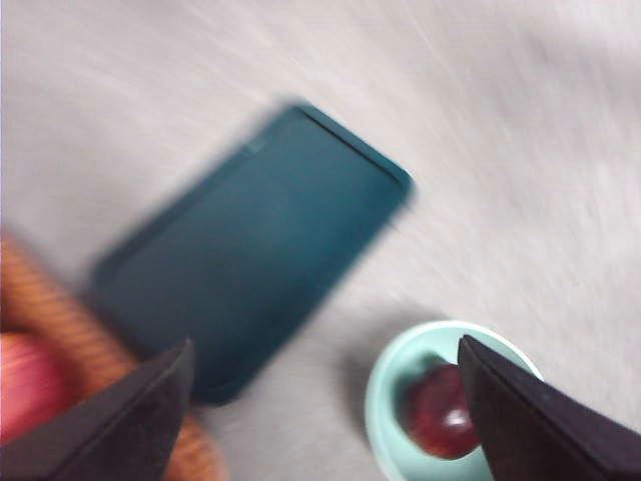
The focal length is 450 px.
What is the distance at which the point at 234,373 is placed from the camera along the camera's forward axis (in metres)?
0.34

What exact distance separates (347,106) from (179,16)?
22.2 centimetres

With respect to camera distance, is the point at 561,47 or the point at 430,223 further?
the point at 561,47

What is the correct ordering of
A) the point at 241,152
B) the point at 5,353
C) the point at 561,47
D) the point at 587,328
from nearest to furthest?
the point at 5,353 < the point at 587,328 < the point at 241,152 < the point at 561,47

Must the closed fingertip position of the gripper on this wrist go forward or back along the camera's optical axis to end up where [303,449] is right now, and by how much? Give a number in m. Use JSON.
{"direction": "forward", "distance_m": 0.206}

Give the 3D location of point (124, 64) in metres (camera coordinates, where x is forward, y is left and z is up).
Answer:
(0.479, 0.213, 0.185)

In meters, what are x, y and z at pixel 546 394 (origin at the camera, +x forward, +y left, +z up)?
(0.089, -0.043, -0.030)

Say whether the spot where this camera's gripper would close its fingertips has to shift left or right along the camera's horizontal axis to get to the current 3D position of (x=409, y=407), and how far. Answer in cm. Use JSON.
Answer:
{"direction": "right", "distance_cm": 5.3}

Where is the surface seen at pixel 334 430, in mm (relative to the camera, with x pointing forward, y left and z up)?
(335, -4, -139)

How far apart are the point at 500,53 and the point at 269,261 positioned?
13.60 inches

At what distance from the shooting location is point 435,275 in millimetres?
389

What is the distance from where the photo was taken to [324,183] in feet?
1.38

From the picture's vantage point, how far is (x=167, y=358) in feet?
0.35

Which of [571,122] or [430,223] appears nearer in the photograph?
[430,223]

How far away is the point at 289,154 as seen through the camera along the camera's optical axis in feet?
1.42

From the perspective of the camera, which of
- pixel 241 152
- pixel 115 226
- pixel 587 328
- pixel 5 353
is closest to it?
pixel 5 353

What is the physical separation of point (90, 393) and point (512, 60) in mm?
510

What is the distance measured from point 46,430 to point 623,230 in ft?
1.51

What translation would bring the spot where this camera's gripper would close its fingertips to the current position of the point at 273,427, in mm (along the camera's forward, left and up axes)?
(211, 41, -107)

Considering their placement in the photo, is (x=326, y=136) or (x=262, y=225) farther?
(x=326, y=136)

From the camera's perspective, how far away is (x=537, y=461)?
8.5cm

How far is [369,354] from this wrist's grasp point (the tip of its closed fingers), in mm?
245

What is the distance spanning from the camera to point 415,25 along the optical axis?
51.5cm

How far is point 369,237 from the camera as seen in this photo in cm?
39.7

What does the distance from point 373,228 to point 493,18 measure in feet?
1.02

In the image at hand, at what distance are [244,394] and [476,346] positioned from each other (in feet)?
0.87

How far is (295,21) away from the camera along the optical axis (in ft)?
1.68
